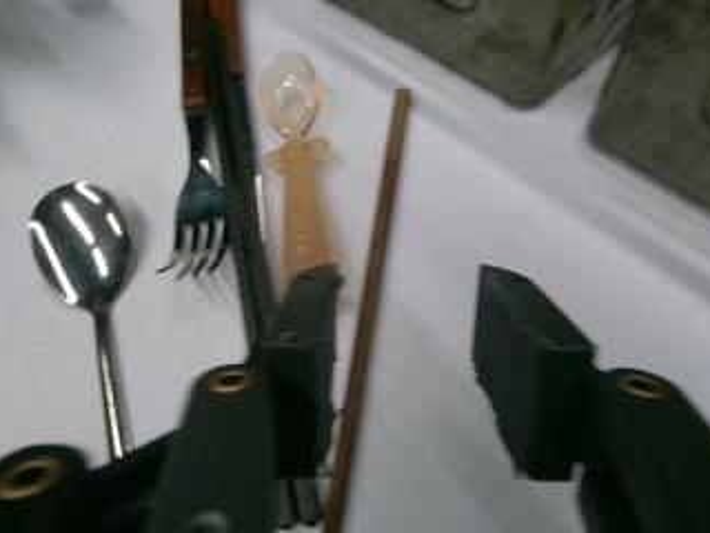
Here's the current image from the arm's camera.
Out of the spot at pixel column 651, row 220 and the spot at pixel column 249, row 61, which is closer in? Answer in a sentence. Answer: When the spot at pixel column 651, row 220 and the spot at pixel column 249, row 61 are compared by distance to the camera, the closer is the spot at pixel column 651, row 220.
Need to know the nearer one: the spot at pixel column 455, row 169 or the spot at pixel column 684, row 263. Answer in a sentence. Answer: In the depth comparison of the spot at pixel column 455, row 169 and the spot at pixel column 684, row 263, the closer one is the spot at pixel column 684, row 263.
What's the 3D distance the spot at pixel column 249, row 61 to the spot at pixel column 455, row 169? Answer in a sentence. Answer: The direct distance between the spot at pixel column 249, row 61 and the spot at pixel column 455, row 169 works out to 12.9 centimetres.
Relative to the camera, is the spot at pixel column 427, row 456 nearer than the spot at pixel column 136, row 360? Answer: yep
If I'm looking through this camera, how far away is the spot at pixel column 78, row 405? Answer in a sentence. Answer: The image puts the spot at pixel column 78, row 405 at a depth of 16.1 centimetres.
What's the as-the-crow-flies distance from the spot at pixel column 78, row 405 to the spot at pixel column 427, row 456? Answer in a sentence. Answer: A string stretched from the spot at pixel column 78, row 405 to the spot at pixel column 427, row 456 would measure 11.6 centimetres.
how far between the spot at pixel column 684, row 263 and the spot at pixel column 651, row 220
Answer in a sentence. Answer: A string stretched from the spot at pixel column 684, row 263 to the spot at pixel column 651, row 220 would measure 1.9 centimetres.
